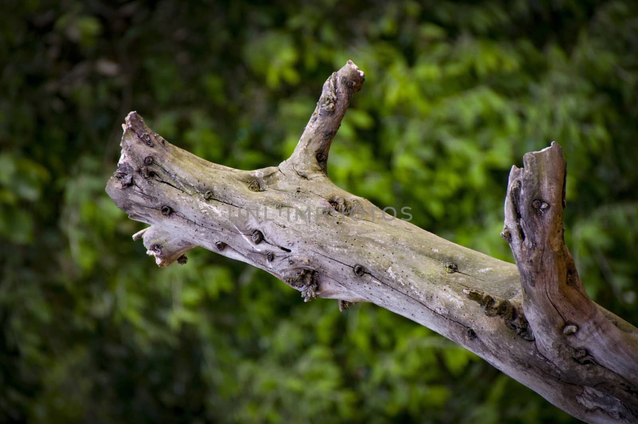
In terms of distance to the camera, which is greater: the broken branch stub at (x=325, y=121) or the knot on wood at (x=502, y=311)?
the broken branch stub
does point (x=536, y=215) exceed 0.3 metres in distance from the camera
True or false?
true
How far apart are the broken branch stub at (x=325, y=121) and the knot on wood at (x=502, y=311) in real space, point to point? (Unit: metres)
0.252 metres
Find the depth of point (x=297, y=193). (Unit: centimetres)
78.0 centimetres
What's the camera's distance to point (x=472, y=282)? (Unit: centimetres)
71.3 centimetres
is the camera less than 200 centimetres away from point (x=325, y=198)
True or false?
true
